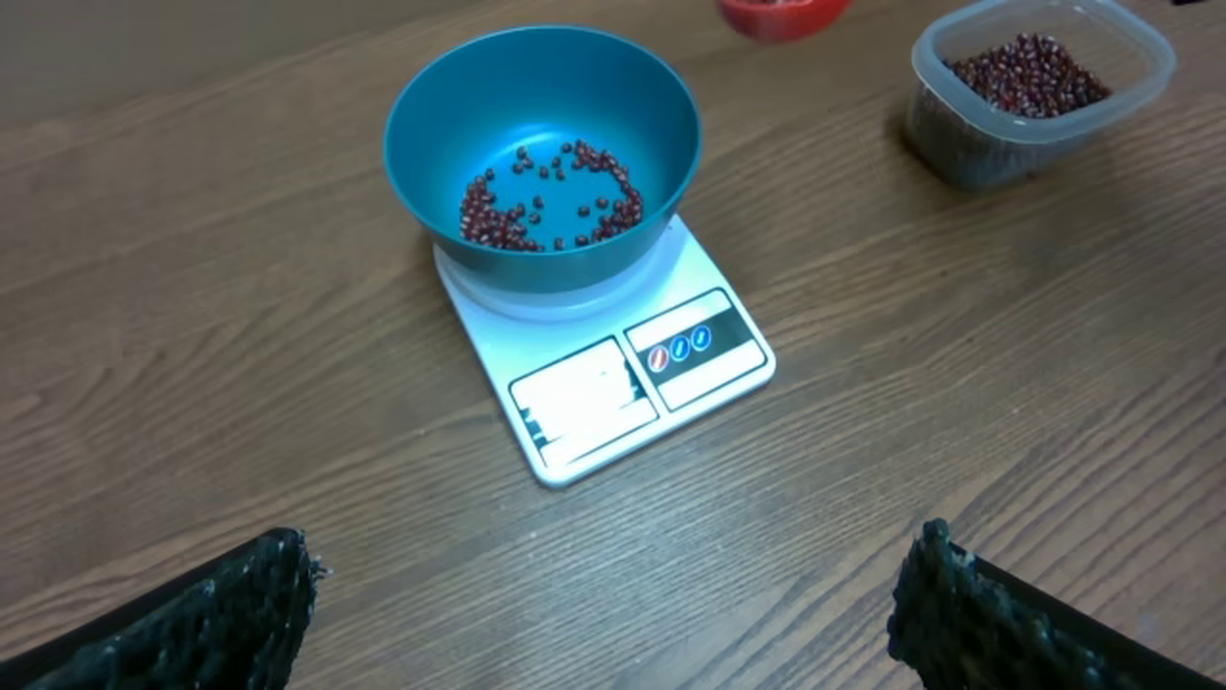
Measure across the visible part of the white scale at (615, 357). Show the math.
Real size ≈ 15.0 cm
Edges: (488, 372), (713, 265)
Apparent size = √((713 - 488)² + (372 - 265)²) = 249 px
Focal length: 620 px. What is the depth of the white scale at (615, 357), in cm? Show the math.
Distance = focal length × real size / apparent size = 620 × 15.0 / 249 = 37.3 cm
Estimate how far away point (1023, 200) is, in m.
0.440
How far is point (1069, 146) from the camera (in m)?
0.408
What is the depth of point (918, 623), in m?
0.095
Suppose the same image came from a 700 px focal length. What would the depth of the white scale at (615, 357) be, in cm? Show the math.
Distance = focal length × real size / apparent size = 700 × 15.0 / 249 = 42.2 cm
